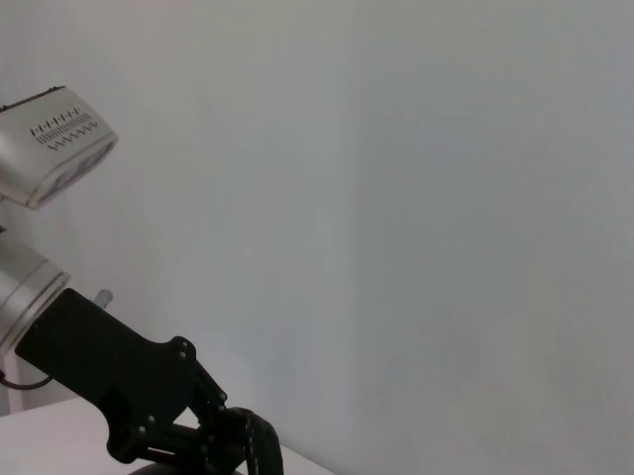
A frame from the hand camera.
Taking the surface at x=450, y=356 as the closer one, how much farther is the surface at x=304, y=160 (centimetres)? 9.8 cm
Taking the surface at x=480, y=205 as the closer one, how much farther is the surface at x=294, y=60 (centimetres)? 12.8 cm
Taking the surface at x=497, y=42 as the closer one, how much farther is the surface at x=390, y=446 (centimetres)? 13.3 cm
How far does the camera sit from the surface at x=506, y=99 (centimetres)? 41.4 cm
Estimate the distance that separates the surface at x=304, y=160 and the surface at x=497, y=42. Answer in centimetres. 22.3 cm
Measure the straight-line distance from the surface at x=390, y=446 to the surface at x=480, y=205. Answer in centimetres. 24.4 cm
